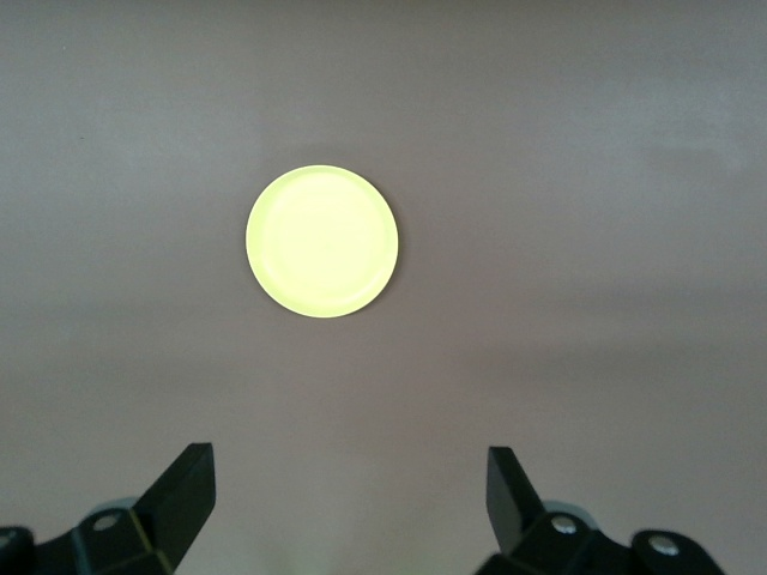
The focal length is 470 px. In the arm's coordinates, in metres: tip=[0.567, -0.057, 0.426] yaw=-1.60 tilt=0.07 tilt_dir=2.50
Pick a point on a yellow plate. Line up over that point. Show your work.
Yellow plate: pixel (320, 234)
Going straight down, the gripper lands at: (387, 280)
Gap right in the image ≈ -0.082 m
Gap up in the image ≈ 0.058 m
Image right, in the arm's axes = (cos(yaw), sin(yaw)) = (cos(-1.60), sin(-1.60)) = (-0.029, -1.000)
Image up, in the arm's axes = (-sin(yaw), cos(yaw)) = (1.000, -0.029)
Move = gap right × image right + gap up × image up = -0.082 × (-0.029, -1.000) + 0.058 × (1.000, -0.029) = (0.060, 0.080) m
Goal = tip + move = (0.567, -0.057) + (0.060, 0.080) = (0.627, 0.023) m
Distance to move = √(0.060² + 0.080²) = 0.100 m
Already lined up (within 0.02 m)? 0.100 ≥ 0.02, so no
